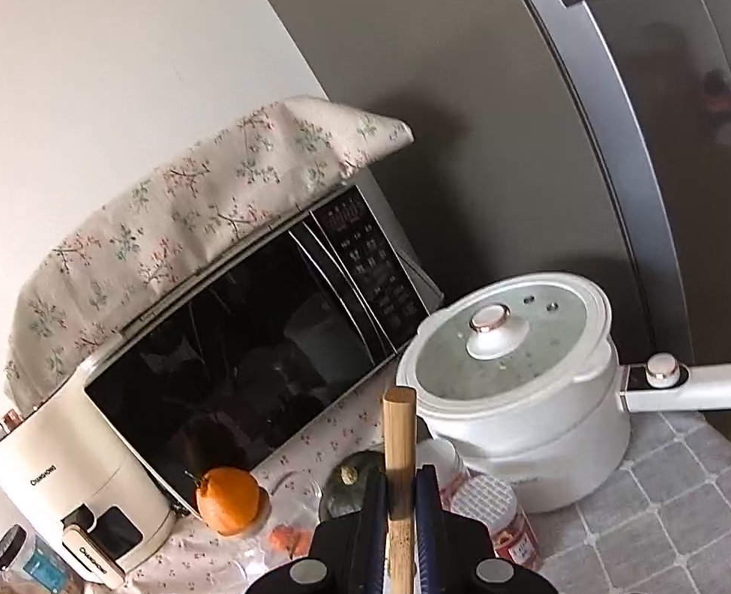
distance from camera to the point at (606, 474) (centimeters)	42
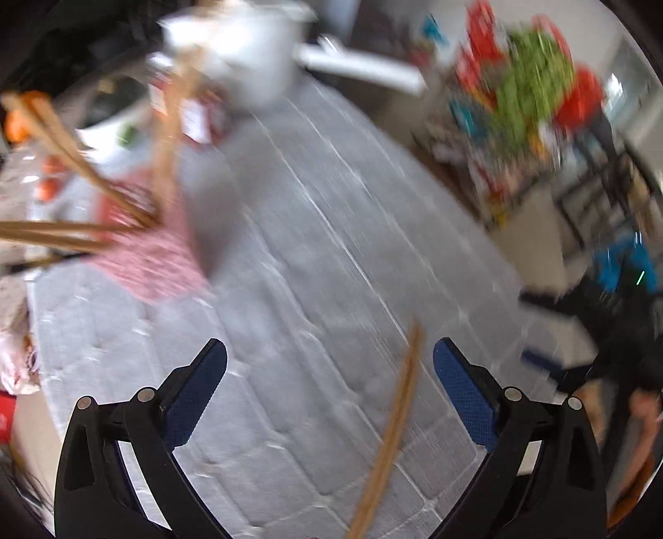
distance from camera to the point at (520, 239) (centimeters)	84
